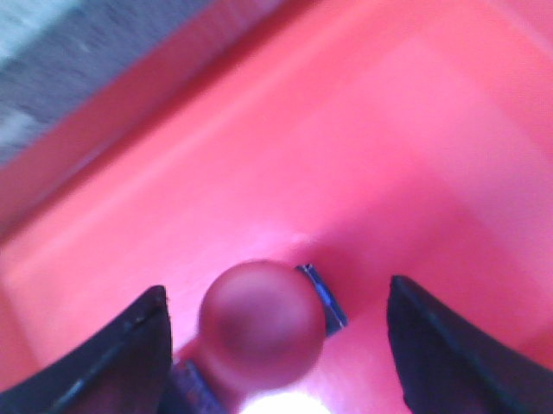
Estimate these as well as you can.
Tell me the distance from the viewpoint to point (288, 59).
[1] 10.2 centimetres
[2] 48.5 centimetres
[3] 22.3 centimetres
3
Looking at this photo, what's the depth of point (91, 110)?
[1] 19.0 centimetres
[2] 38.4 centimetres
1
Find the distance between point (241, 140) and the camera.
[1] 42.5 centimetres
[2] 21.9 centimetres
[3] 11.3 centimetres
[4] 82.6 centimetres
2
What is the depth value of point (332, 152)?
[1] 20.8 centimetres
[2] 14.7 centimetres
1
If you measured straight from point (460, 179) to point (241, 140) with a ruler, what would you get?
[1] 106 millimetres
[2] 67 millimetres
1
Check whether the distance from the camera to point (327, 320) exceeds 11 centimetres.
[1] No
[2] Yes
2
